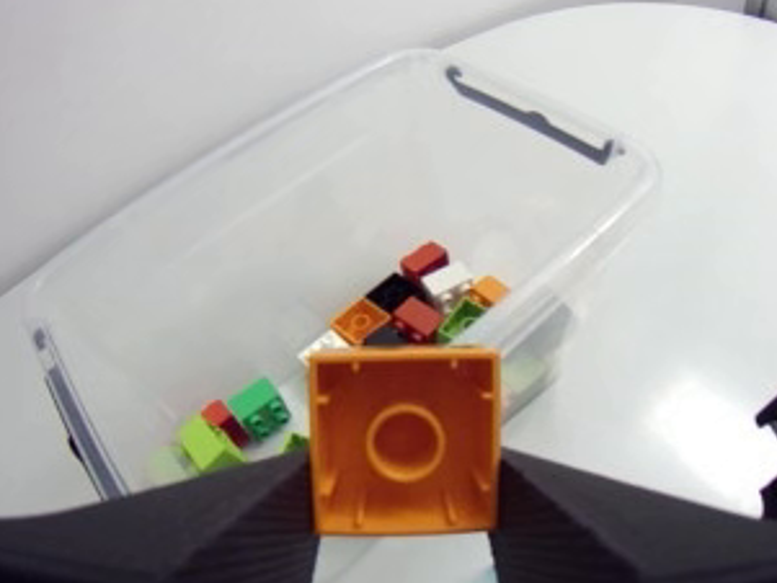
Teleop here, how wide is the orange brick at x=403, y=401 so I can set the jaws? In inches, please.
1.3in.

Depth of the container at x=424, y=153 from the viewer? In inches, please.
15.2in.

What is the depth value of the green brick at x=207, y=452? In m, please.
0.310m.

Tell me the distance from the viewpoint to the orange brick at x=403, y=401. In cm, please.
10.3cm.

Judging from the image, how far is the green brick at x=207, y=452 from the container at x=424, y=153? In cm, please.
23.6cm.

